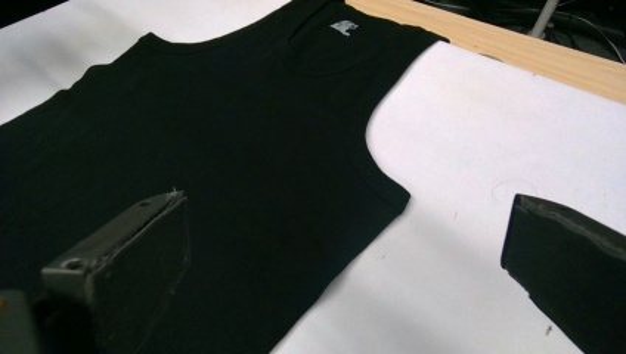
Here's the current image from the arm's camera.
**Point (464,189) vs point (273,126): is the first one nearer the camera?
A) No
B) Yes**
B)

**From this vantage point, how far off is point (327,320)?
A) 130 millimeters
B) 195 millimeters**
B)

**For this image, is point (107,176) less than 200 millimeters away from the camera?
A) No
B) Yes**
A)

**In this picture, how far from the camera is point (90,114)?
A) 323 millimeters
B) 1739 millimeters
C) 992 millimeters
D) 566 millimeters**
A)

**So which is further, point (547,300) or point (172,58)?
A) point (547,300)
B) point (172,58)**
B)

